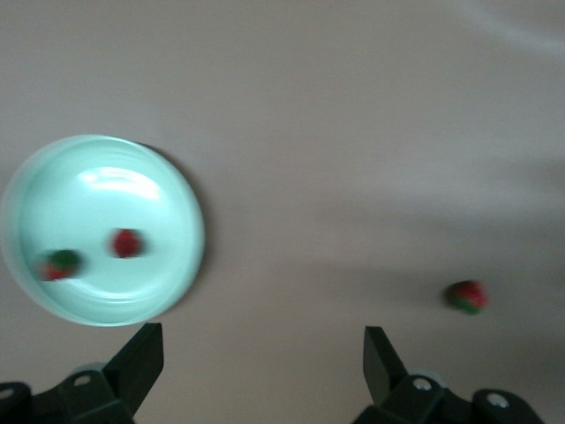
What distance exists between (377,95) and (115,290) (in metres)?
0.351

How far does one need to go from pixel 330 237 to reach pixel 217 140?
15.9 cm

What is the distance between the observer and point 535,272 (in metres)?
0.379

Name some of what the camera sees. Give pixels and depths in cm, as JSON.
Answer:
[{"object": "plate", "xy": [98, 189], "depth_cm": 36.3}]

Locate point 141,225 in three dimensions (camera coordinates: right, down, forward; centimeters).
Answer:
(-15.4, 1.1, 36.7)

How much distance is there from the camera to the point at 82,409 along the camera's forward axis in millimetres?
88

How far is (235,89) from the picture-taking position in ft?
1.175

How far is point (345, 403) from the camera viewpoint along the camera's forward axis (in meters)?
0.393

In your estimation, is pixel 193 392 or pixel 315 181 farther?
pixel 193 392

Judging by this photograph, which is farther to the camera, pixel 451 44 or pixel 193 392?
pixel 193 392

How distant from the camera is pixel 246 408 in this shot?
393 millimetres

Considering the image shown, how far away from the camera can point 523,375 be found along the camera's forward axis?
0.390 metres

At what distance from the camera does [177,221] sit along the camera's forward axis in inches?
14.21

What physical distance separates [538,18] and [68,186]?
0.520m

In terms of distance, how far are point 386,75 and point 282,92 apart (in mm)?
109

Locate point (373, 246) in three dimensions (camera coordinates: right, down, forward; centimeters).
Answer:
(9.7, 3.3, 37.4)

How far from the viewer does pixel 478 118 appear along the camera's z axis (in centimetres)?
36.0
